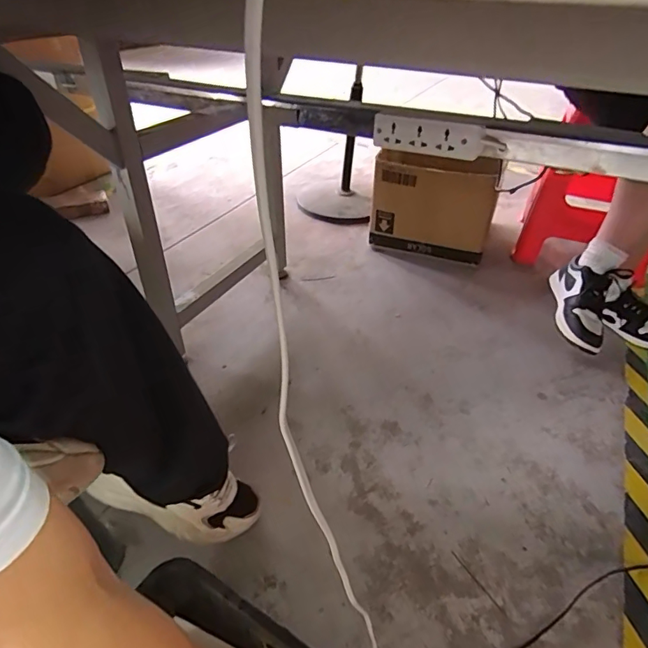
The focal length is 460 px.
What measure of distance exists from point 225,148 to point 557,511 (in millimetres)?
1743

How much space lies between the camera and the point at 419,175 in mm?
1302

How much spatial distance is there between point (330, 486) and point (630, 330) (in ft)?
2.727

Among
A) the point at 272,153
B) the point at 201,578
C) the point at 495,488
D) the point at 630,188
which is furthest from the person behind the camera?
the point at 272,153

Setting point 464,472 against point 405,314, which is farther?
point 405,314

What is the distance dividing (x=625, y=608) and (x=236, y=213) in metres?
1.448

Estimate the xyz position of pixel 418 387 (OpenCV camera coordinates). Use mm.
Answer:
(208, 140, 1025)

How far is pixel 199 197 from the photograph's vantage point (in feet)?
6.178

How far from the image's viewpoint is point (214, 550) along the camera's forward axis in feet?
2.397

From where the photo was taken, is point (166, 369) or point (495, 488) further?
point (495, 488)

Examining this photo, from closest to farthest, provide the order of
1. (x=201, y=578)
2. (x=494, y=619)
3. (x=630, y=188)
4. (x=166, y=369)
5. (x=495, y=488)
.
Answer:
(x=166, y=369) < (x=201, y=578) < (x=494, y=619) < (x=495, y=488) < (x=630, y=188)

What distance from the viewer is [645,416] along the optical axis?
3.148ft

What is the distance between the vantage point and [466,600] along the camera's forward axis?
26.21 inches

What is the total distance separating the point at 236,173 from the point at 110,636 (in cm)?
180.5

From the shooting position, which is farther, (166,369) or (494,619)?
(494,619)

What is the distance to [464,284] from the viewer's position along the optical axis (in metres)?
1.369

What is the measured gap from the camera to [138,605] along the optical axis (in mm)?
306

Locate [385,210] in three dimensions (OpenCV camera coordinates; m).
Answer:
(0.187, -0.344, 1.406)

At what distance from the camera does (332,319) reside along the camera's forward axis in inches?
47.66

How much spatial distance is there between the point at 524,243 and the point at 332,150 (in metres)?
1.163

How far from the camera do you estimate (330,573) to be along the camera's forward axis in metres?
0.700

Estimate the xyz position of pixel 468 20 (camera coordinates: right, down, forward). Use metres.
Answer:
(0.078, -0.164, 0.250)

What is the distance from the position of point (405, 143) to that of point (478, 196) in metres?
0.715
